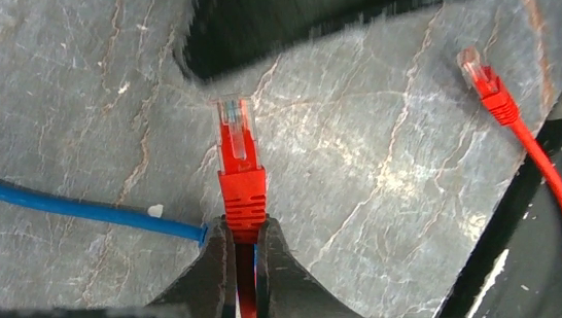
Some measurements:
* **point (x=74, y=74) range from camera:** 18.4 cm
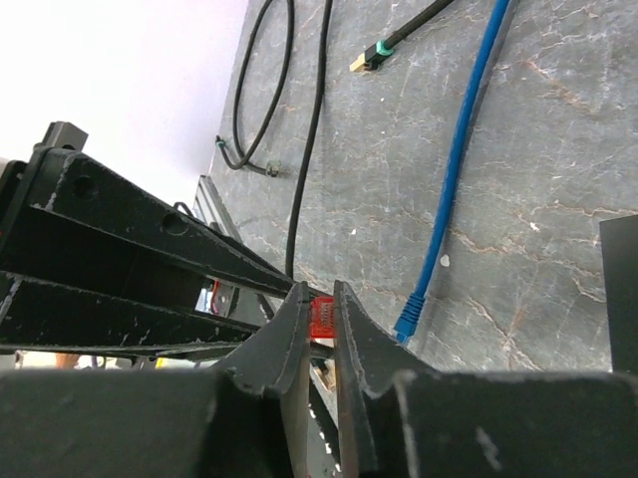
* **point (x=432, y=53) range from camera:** 26.2 cm
